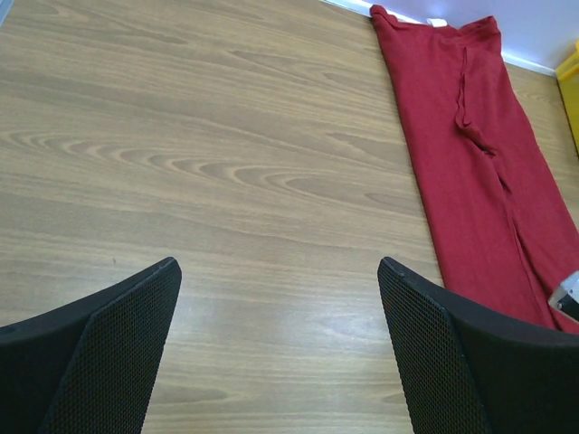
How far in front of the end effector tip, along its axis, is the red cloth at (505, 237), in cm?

18.7cm.

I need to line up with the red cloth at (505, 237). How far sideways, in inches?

Right by 10.9in.

